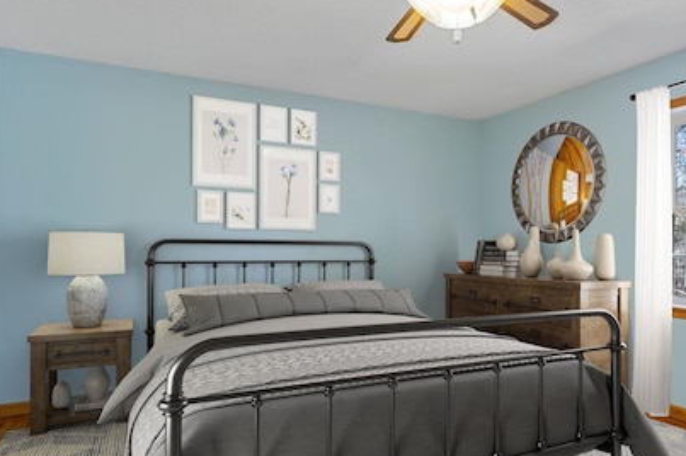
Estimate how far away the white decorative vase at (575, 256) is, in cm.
367.4
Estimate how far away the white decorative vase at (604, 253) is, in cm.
367.0
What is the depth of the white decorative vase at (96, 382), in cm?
334.6
